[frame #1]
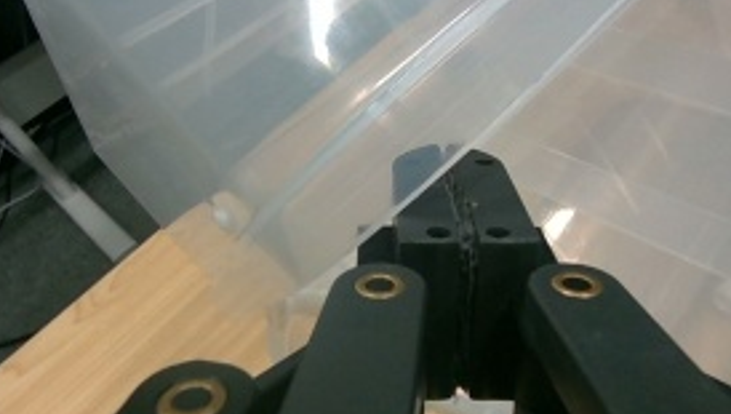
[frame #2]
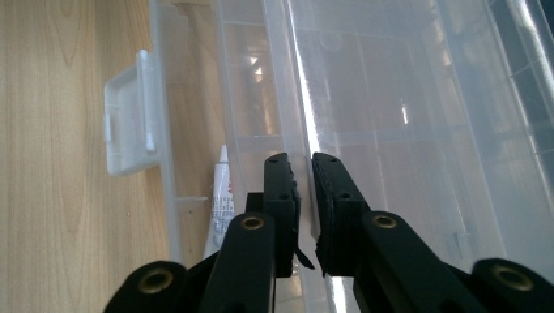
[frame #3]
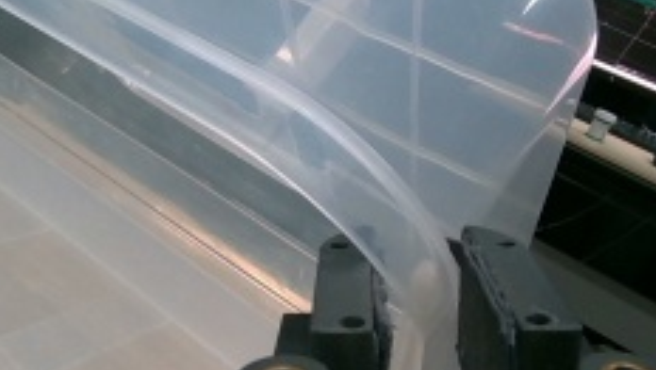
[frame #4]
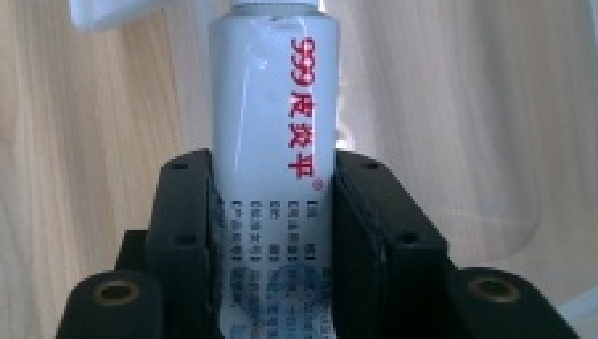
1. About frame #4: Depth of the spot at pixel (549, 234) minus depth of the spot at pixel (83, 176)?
Depth difference is 73 millimeters.
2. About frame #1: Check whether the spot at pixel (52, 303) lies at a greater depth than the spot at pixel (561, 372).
yep
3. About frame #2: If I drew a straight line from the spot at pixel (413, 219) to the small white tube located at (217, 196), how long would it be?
They're about 149 millimeters apart.
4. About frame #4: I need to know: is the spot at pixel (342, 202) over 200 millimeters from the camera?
nope
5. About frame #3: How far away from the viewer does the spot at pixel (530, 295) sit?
Somewhere near 79 millimeters.
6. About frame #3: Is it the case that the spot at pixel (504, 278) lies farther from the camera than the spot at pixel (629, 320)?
nope
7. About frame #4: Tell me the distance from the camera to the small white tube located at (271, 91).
I'd say 91 millimeters.
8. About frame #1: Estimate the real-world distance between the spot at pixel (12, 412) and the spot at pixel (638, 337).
Roughly 407 millimeters in a straight line.
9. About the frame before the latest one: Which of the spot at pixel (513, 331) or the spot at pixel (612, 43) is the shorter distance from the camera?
The spot at pixel (513, 331), it seems.
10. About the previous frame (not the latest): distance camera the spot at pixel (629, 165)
It's about 1038 millimeters away.
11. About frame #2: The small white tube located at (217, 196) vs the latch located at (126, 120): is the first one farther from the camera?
yep
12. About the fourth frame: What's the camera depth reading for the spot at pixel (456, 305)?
The depth is 70 millimeters.
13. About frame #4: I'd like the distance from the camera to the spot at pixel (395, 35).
Its depth is about 286 millimeters.
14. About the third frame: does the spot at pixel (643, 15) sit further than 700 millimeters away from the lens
yep
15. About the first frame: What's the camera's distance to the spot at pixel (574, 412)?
Approximately 64 millimeters.
